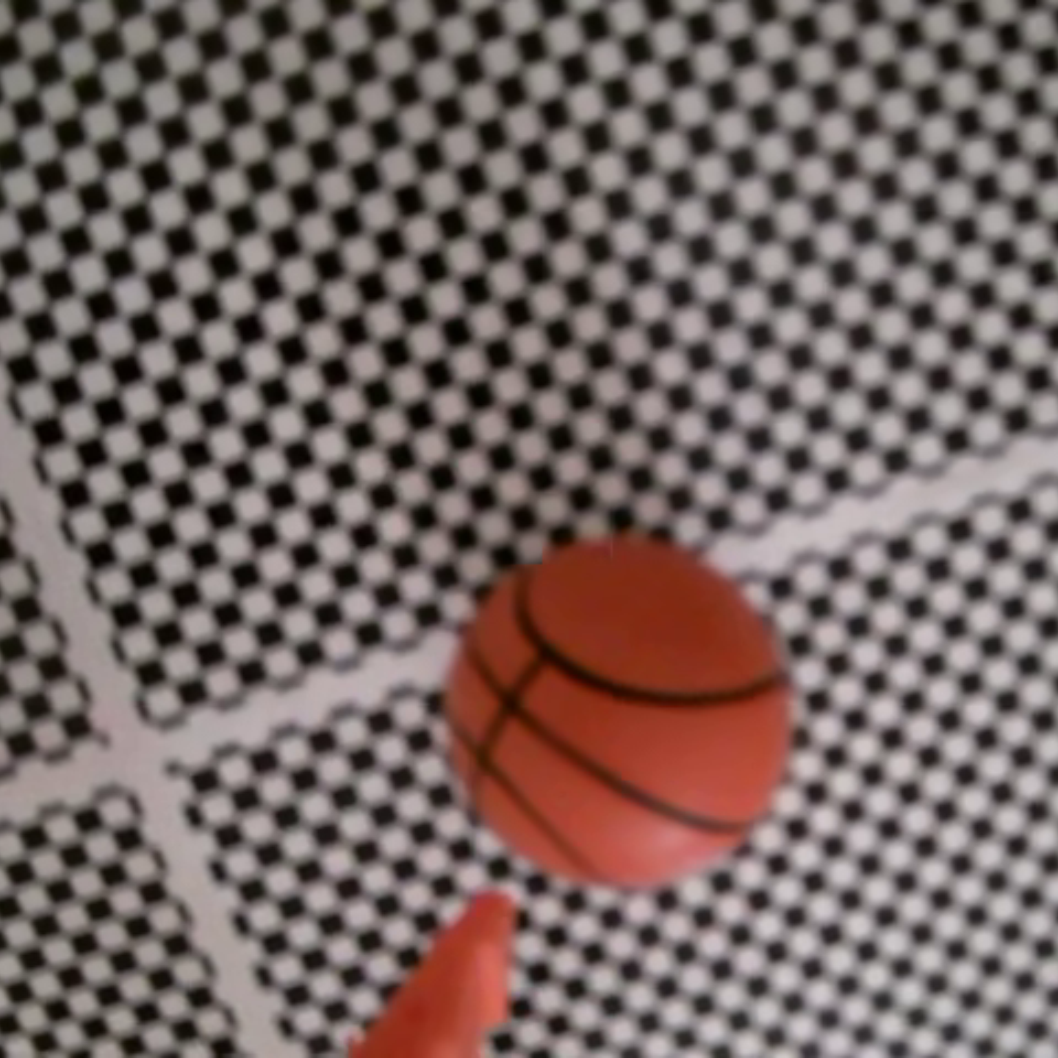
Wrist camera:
For the basketball seen at x=620, y=713, the width is 2.1 inches.
The camera sees the basketball seen at x=620, y=713 at a depth of 4.3 inches.
